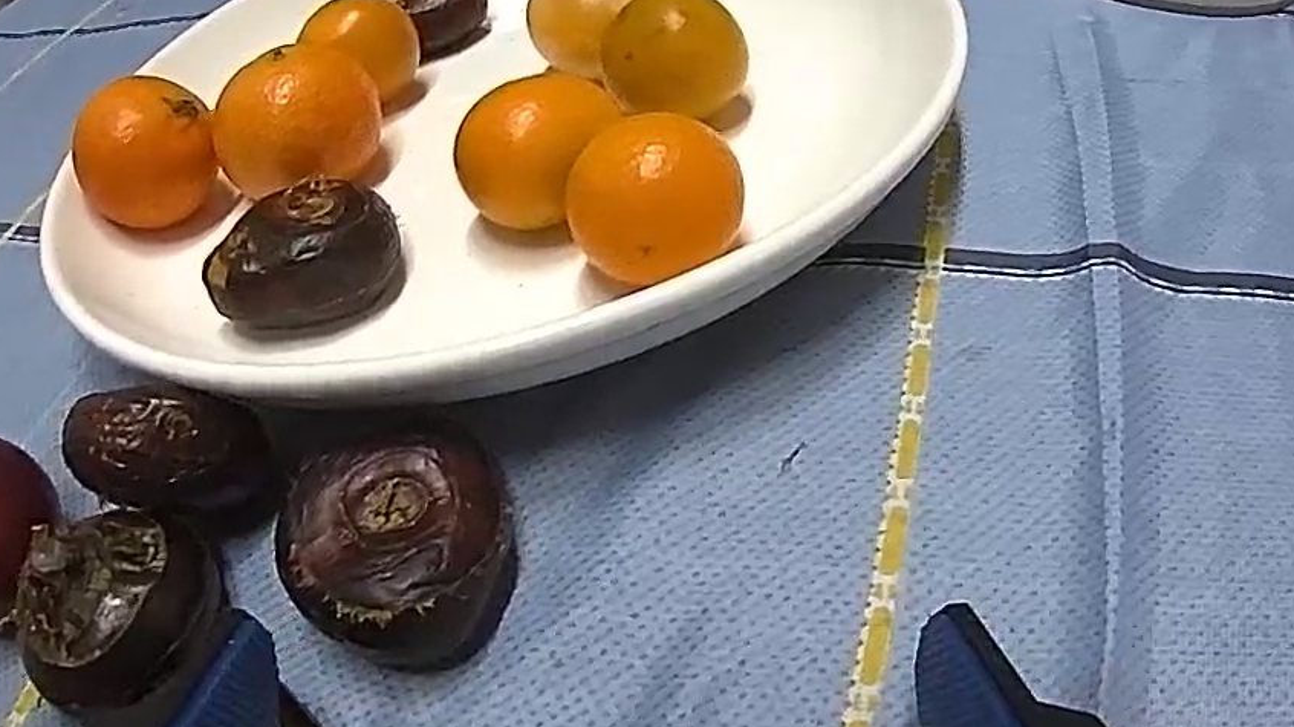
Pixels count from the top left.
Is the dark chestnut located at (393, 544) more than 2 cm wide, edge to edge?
yep
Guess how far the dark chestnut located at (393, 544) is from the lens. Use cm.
around 15.0 cm
